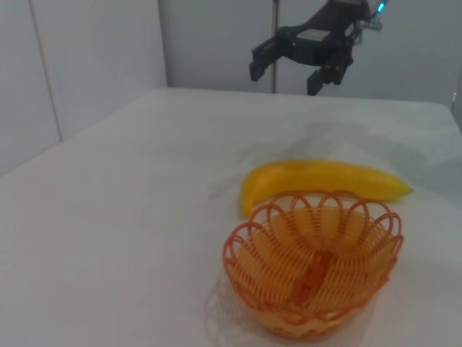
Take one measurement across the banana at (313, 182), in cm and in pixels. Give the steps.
True size ≈ 16.6 cm
Opposite edges: (241, 191), (390, 174)
Apparent size = sqrt((390 - 241)^2 + (191 - 174)^2) = 150 px
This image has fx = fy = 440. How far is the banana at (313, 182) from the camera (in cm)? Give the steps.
Distance = focal length * true size / apparent size = 440 * 16.6 / 150 = 48.7 cm
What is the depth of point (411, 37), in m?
0.80
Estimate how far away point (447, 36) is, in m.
0.78
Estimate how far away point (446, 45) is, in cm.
79.0
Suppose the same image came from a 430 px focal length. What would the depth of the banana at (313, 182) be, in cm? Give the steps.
Distance = focal length * true size / apparent size = 430 * 16.6 / 150 = 47.6 cm
